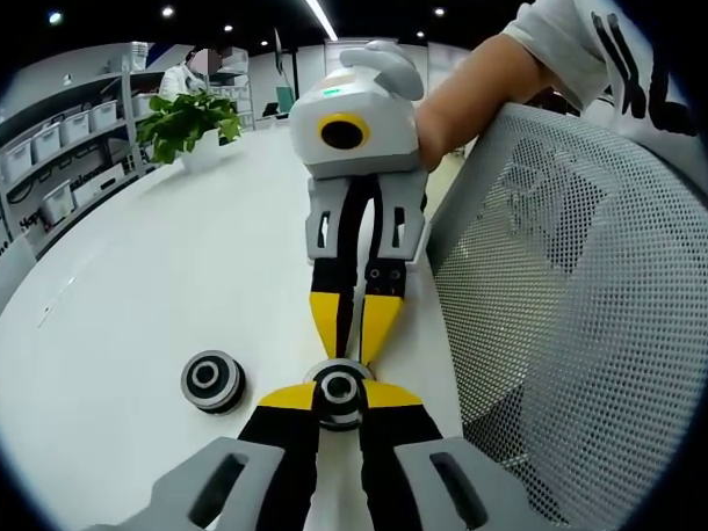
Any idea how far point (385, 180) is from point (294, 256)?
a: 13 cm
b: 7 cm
a
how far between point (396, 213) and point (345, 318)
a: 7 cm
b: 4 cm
a
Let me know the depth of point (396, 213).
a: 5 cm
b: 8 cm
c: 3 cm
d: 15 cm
d
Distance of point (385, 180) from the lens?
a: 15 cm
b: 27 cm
a
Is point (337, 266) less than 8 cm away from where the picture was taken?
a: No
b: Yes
a
